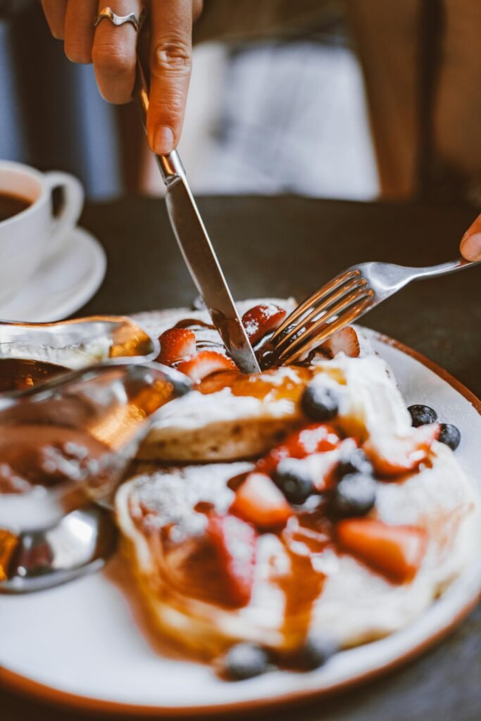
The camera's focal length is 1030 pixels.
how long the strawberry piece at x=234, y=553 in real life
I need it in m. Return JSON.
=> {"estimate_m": 0.029}
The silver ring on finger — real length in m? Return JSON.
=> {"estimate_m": 0.019}
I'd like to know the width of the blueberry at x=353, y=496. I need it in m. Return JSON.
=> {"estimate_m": 0.014}
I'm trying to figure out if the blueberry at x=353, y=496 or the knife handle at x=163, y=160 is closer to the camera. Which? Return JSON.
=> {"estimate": "blueberry"}
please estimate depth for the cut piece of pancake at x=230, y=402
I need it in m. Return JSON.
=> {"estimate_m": 0.384}
